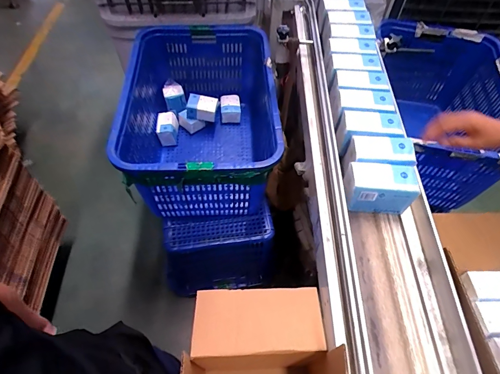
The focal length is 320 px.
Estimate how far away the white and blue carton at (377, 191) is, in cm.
64.0
